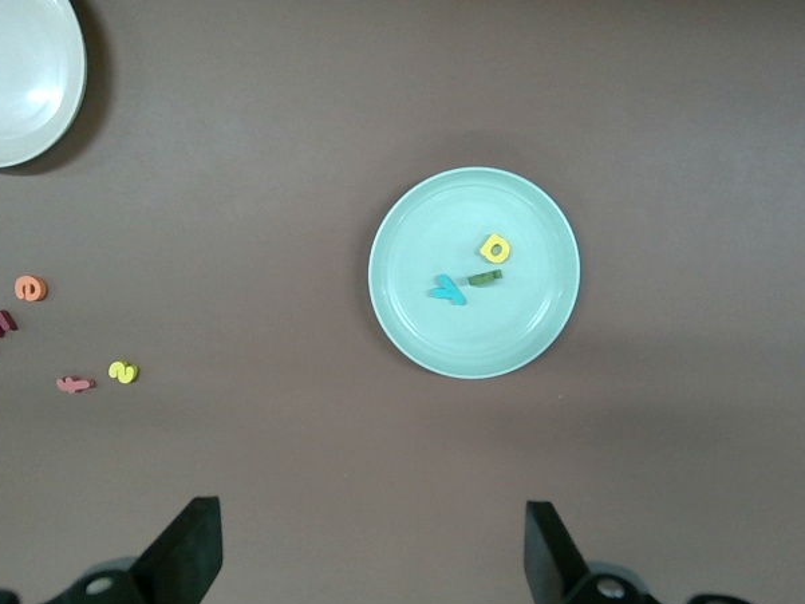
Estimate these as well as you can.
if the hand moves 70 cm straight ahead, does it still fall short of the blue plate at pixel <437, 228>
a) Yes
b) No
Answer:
b)
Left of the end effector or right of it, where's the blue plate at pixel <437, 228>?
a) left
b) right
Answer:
b)
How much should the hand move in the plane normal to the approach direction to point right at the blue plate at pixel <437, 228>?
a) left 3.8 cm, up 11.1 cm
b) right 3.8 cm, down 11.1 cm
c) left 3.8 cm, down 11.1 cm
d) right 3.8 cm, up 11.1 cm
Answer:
d)
